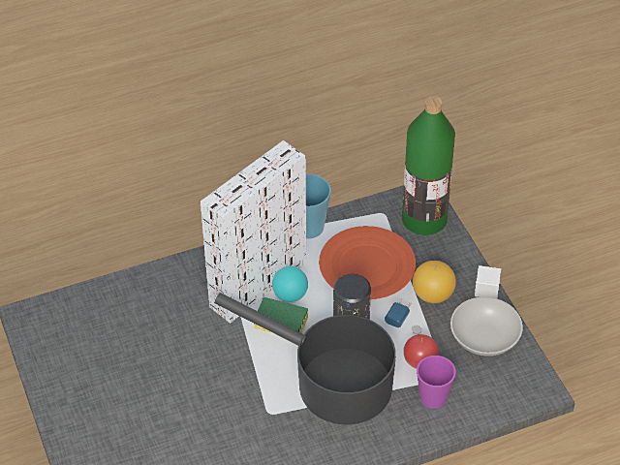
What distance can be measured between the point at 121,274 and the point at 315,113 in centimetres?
170.3

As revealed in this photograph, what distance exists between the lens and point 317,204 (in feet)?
9.27

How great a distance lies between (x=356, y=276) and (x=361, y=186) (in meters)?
1.59

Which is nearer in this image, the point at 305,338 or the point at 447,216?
the point at 305,338

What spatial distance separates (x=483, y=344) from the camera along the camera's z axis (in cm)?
273.5

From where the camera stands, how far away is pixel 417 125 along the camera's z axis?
274.1 centimetres

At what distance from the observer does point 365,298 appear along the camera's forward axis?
2.66 m

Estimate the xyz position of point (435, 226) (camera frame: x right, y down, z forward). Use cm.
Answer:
(24.0, -1.2, 290.0)

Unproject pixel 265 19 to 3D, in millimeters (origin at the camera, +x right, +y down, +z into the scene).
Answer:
(-138, -664, 4738)

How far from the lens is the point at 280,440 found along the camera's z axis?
2.61 metres

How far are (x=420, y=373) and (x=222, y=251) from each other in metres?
0.40

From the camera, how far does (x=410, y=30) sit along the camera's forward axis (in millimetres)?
4702

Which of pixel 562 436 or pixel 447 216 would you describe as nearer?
pixel 447 216

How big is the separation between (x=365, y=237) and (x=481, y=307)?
273mm

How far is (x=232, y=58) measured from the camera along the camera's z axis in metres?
4.62

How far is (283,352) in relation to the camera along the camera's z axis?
8.957ft

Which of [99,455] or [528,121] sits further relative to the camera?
[528,121]
